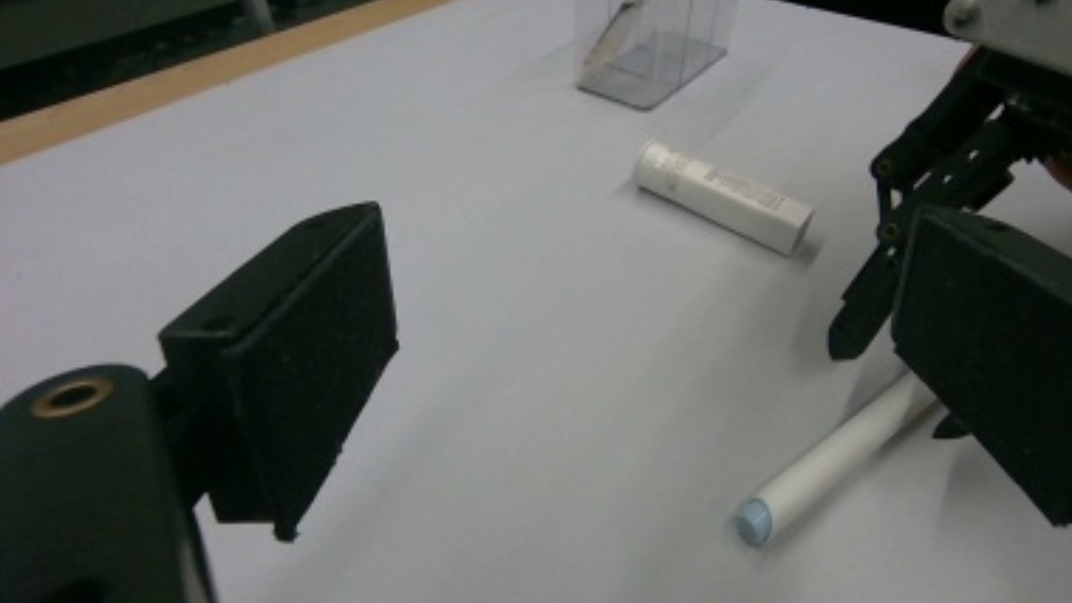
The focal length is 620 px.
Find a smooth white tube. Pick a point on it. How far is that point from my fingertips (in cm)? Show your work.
Where the fingertips would meet: pixel (654, 274), depth ≈ 11.2 cm
Smooth white tube: pixel (722, 196), depth ≈ 29.6 cm
Ahead = object depth - fingertip depth = 29.6 - 11.2 = 18.4 cm
Right of the fingertips ≈ 4.9 cm
Down from the fingertips ≈ -3.4 cm
Total distance = sqrt(ahead^2 + right^2 + down^2) = sqrt(18.4^2 + 4.9^2 + (-3.4)^2) = 19.3 cm
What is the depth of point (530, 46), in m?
0.473
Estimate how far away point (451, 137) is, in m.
0.364
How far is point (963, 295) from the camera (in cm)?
8.6
